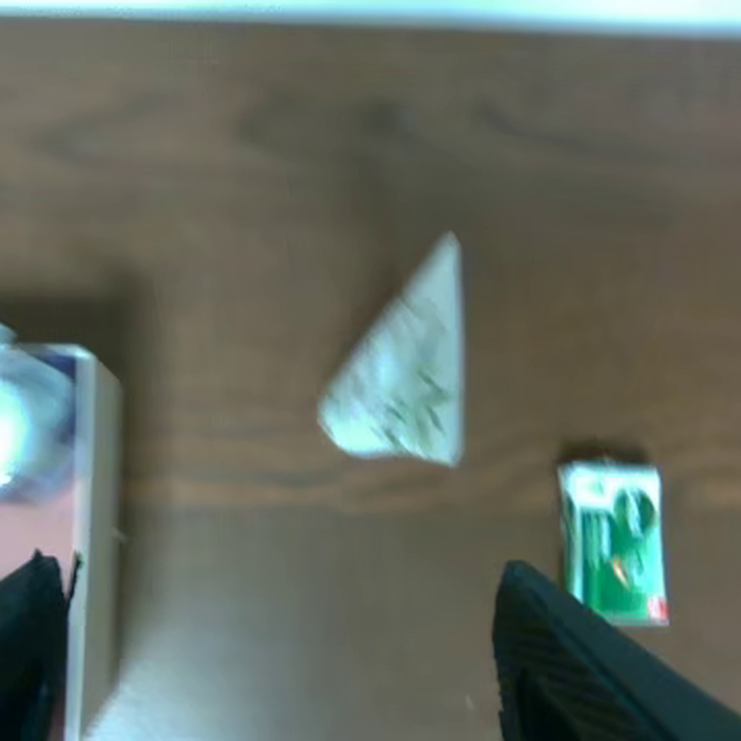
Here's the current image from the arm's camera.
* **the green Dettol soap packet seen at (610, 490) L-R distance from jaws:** right 19.5 centimeters
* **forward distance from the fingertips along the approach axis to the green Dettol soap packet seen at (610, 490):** 25.8 centimeters
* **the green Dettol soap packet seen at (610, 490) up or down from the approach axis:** down
